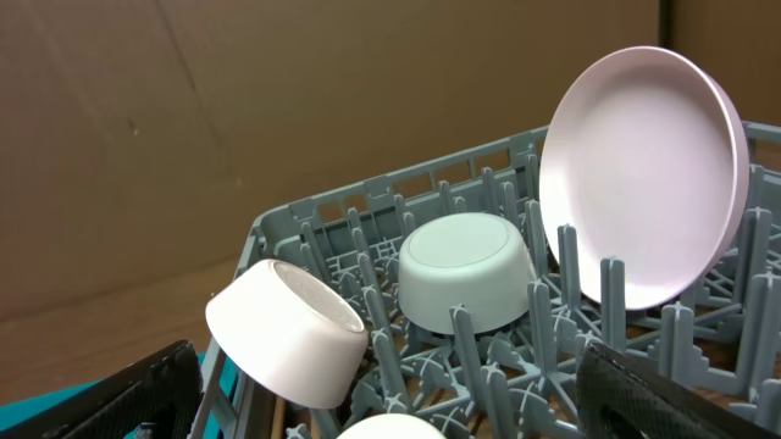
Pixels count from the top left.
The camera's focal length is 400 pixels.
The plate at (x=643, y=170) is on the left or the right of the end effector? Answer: Right.
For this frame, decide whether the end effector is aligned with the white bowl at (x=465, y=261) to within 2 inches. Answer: No.
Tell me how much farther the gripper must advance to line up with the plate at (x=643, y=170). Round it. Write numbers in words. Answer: Eight inches.
